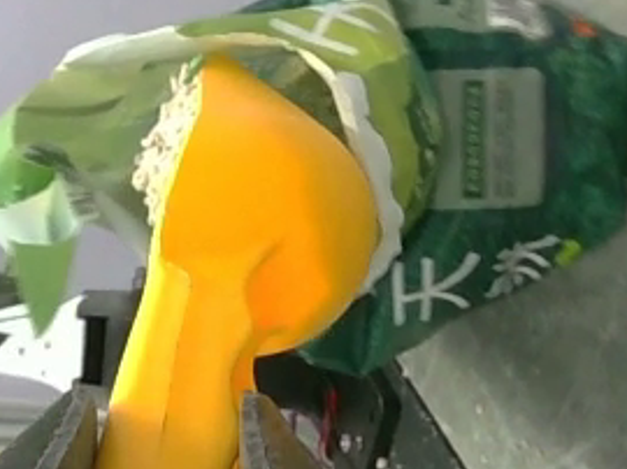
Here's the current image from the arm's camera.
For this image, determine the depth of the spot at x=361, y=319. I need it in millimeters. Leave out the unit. 319
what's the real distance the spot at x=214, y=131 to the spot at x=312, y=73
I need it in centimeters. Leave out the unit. 5.8
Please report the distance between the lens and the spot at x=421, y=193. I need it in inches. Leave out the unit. 11.3
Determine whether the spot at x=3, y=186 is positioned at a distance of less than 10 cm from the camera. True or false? false
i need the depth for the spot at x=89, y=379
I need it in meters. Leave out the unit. 0.509
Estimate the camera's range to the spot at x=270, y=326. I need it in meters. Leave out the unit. 0.177
